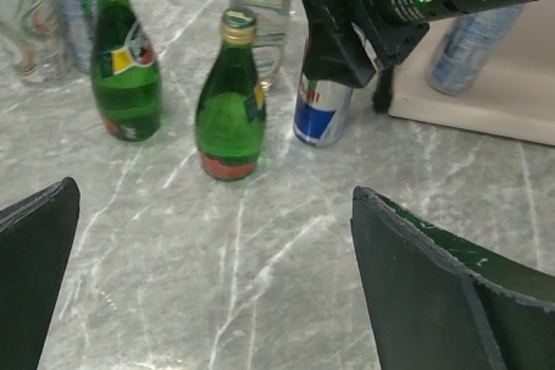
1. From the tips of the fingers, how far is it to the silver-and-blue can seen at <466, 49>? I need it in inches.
16.9
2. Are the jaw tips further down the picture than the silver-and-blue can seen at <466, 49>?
yes
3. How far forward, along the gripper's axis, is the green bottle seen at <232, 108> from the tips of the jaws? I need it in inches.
7.5
